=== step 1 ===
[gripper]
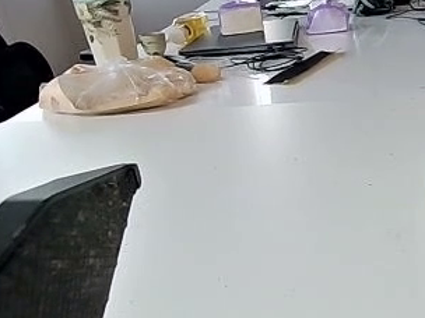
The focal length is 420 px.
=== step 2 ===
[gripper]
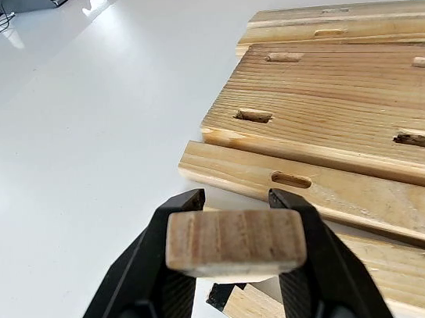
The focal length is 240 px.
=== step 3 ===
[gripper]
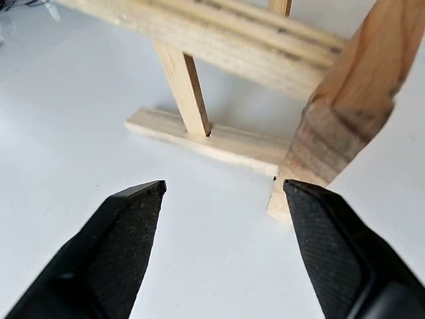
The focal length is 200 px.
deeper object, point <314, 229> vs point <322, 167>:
point <322, 167>
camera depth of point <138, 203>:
7.6 centimetres
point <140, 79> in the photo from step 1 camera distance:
58.3 centimetres
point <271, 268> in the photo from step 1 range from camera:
26.3 centimetres
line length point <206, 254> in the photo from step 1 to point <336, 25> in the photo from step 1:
75.1 centimetres
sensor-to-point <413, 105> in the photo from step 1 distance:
46.6 centimetres
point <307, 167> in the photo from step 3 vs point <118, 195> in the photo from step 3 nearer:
point <118, 195> in the photo from step 3
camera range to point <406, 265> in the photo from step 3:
5.3 centimetres
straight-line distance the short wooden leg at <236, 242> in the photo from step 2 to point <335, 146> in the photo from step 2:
15.2 centimetres
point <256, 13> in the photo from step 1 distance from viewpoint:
87.6 centimetres
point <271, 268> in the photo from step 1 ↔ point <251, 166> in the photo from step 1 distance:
14.1 centimetres
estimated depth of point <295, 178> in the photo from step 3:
12.1 centimetres
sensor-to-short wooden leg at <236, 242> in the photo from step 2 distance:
5.8 centimetres
